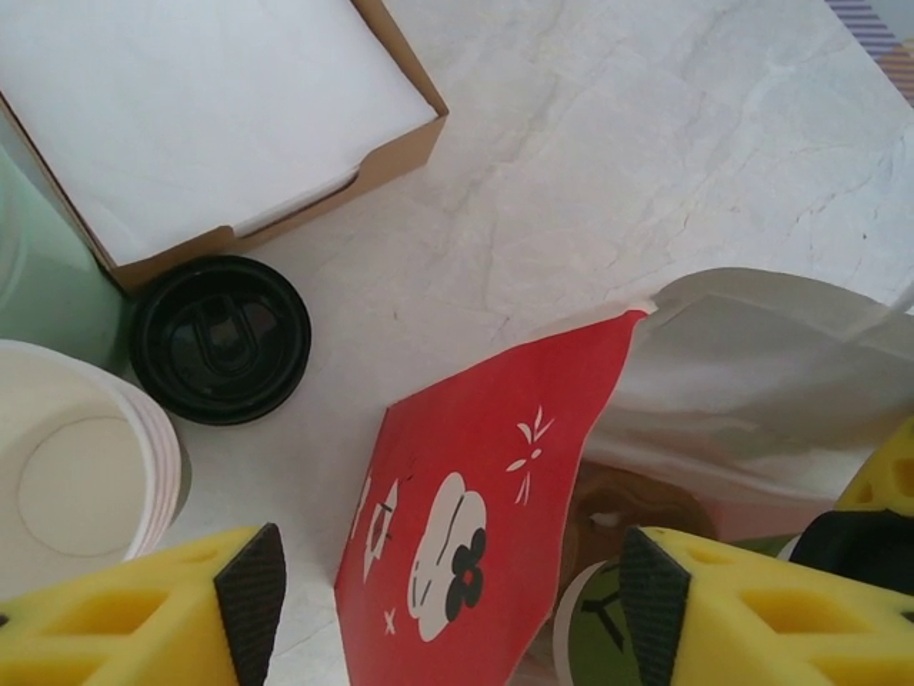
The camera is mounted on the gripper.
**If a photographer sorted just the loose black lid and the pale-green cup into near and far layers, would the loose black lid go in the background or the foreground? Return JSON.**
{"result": "the background"}

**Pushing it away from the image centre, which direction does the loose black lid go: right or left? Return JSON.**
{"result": "left"}

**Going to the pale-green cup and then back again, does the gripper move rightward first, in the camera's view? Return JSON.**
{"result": "no"}

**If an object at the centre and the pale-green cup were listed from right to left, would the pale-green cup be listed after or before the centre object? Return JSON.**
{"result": "after"}

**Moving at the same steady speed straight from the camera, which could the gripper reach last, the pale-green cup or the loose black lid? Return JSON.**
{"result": "the loose black lid"}

